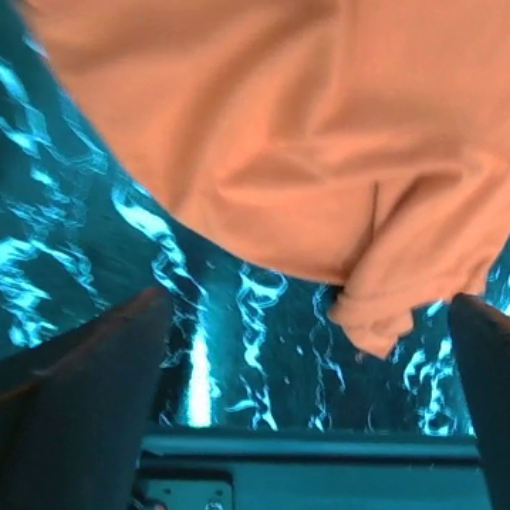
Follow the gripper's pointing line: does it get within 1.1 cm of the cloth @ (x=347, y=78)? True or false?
false
